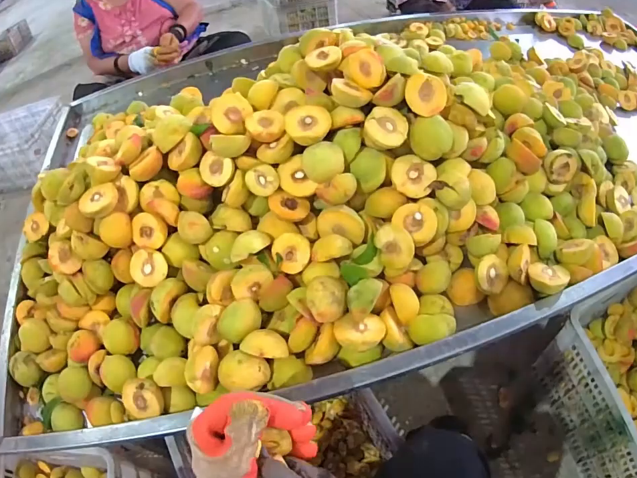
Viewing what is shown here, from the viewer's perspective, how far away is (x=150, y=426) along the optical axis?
1.581 ft

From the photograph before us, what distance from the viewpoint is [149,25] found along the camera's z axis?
120.3 cm

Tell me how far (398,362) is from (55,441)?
0.504 meters

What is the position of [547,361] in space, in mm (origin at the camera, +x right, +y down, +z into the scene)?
(516, 268, 792)

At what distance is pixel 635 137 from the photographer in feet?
2.766

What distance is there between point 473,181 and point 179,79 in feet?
3.025

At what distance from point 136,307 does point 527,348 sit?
89.9cm

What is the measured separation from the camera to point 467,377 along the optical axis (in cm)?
91.1

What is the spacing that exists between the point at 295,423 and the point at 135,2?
140.9cm

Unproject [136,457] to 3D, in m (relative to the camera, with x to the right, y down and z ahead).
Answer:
(-0.427, 0.518, 0.808)

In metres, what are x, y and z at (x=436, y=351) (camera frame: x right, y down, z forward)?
(0.157, 0.147, 0.515)

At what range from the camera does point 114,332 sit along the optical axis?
0.576 m

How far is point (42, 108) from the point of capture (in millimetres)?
1565

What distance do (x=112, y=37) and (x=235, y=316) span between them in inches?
46.82

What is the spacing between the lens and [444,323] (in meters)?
0.534

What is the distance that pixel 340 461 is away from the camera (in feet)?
2.427

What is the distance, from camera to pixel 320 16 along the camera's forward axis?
6.245 feet

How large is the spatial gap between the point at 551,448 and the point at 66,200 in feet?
3.705
